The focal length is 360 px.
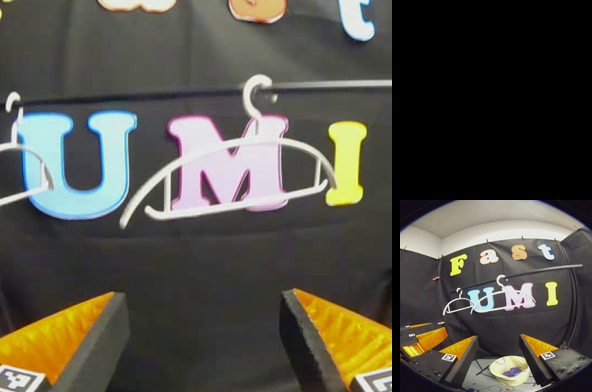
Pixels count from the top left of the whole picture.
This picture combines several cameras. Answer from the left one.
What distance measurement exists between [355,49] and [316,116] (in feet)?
1.067

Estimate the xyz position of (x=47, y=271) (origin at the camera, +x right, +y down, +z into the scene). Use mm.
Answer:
(-409, 255, 913)

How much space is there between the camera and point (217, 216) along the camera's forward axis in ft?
3.228

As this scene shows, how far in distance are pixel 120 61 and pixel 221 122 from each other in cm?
33.9

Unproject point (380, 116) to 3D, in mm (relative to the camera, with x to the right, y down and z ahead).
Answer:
(635, -283, 1061)

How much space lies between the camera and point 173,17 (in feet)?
2.874

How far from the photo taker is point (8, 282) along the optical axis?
2.940 feet

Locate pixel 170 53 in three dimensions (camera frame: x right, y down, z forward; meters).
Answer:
(-0.071, -0.442, 0.891)

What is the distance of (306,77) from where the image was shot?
98.6 cm

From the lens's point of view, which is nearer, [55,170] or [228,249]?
[55,170]

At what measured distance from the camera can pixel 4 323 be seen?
91.3 cm

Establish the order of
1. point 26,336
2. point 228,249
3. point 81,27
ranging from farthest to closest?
point 228,249, point 81,27, point 26,336

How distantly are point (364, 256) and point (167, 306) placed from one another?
684 mm

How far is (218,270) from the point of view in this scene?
1.010 metres

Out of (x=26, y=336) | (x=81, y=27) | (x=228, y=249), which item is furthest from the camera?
(x=228, y=249)

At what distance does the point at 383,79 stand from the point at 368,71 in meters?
0.075

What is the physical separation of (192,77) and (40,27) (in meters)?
0.464

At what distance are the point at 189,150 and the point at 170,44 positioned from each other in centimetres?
34.1

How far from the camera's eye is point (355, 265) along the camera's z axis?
1.126 metres

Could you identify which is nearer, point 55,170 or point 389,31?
point 55,170

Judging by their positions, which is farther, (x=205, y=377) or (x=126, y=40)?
(x=205, y=377)

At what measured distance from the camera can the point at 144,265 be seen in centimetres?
96.4

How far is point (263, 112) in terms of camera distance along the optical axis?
0.975m
